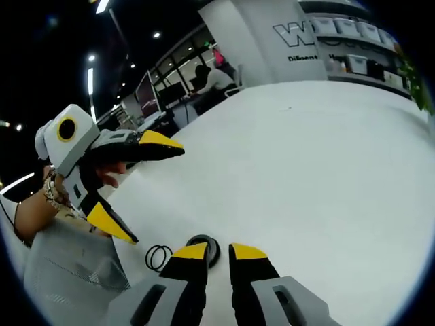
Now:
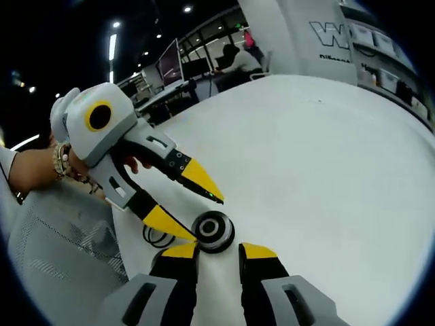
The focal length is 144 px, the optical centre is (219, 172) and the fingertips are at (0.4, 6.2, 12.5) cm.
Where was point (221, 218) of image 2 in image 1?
[207, 240]
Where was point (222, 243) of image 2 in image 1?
[210, 260]
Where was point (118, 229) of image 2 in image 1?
[123, 261]
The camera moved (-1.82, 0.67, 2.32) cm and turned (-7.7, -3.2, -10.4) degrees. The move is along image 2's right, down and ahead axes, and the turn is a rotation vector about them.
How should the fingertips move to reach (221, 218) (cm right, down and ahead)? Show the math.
Match in image 1: (207, 240)
Lens distortion: too large to triangulate
Depth by eye: about 13.4 cm
Right of the camera = (x - centre x) * depth / focal length = (221 - 219) * 13.4 / 144 = 0.2 cm
Down from the camera = (y - centre y) * depth / focal length = (218 - 172) * 13.4 / 144 = 4.3 cm
Offset = (right, down, depth) - fingertips = (0.2, 4.3, 13.4) - (0.4, 6.2, 12.5) = (-0.2, -1.9, 0.9) cm
Between the fingers? maybe
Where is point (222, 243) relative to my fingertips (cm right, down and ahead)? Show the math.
Match in image 1: (210, 260)
Lens distortion: too large to triangulate
Depth by eye: about 11.9 cm
Right of the camera: about 0.3 cm
Down from the camera: about 6.4 cm
Offset = (right, down, depth) - fingertips = (0.3, 6.4, 11.9) - (0.4, 6.2, 12.5) = (-0.1, 0.2, -0.6) cm
Between the fingers? yes
